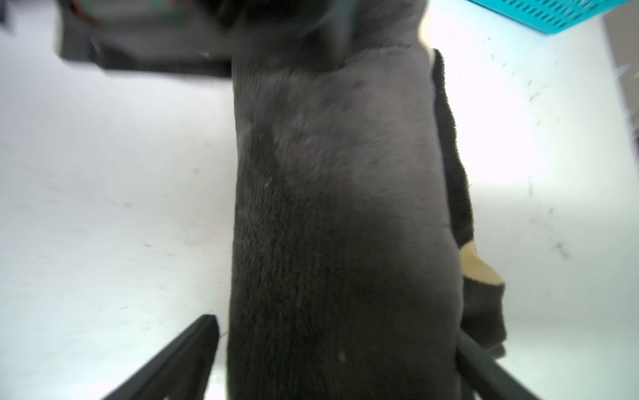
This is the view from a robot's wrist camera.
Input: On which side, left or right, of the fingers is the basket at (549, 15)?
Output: It's right for the basket at (549, 15).
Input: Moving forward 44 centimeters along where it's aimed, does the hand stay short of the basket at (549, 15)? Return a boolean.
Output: False
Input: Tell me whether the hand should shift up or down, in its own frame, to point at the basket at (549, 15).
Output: You'd move up.
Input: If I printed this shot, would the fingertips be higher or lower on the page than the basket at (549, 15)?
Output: The fingertips are lower in the shot.
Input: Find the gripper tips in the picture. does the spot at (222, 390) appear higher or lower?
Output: In the picture, the spot at (222, 390) appears lower than the gripper tips.
